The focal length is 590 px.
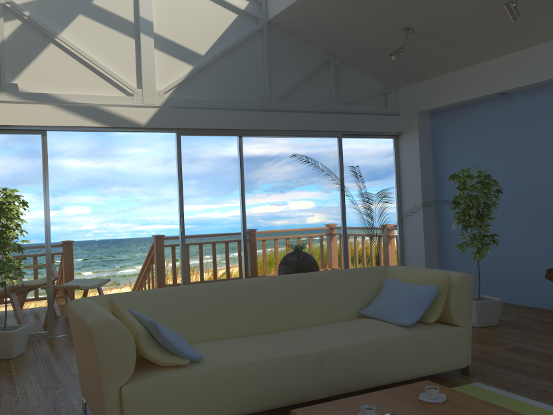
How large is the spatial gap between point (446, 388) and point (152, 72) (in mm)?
4402

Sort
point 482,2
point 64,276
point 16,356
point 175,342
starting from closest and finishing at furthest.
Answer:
1. point 175,342
2. point 16,356
3. point 482,2
4. point 64,276

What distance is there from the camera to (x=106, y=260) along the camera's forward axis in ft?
40.1

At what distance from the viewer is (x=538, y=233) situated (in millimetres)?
5937

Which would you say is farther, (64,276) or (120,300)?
(64,276)

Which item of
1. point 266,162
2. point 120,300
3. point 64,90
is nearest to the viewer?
point 120,300

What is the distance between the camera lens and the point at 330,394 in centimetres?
329

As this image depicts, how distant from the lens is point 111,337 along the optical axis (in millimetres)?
2791

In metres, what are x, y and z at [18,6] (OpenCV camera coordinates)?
(-2.43, -1.89, 5.46)

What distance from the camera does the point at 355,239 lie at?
7.22 meters

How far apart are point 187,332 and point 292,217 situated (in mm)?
3330

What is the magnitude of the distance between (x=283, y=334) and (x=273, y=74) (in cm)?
383

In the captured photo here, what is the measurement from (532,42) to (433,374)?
11.3 feet

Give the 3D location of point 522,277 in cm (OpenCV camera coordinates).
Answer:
(253, 72, 614)

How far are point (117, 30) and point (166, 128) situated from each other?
1098mm

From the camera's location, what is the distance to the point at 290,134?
266 inches

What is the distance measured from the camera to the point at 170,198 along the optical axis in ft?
41.5

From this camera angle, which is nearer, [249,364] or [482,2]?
[249,364]

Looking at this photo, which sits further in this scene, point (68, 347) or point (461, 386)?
point (68, 347)

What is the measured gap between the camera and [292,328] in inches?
154

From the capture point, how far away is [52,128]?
558cm

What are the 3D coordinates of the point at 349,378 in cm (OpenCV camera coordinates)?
(41, 96, 333)

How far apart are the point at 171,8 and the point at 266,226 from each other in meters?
2.57
